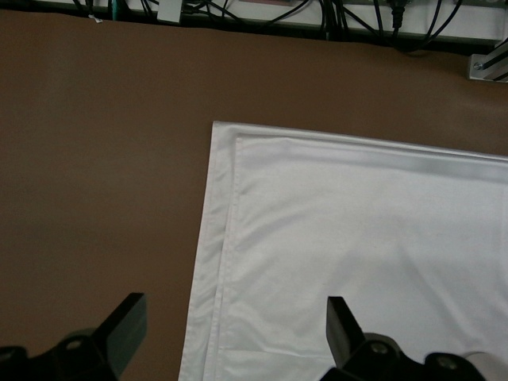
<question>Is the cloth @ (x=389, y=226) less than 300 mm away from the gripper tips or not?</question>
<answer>no</answer>
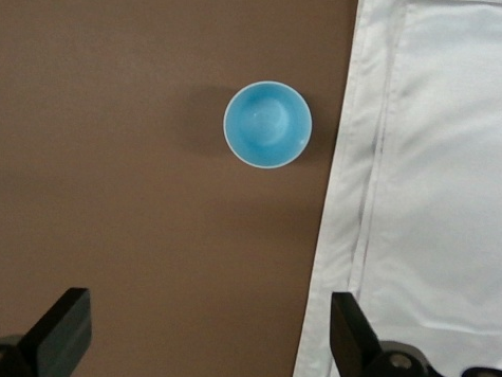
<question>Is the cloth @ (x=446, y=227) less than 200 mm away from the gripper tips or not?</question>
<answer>no</answer>
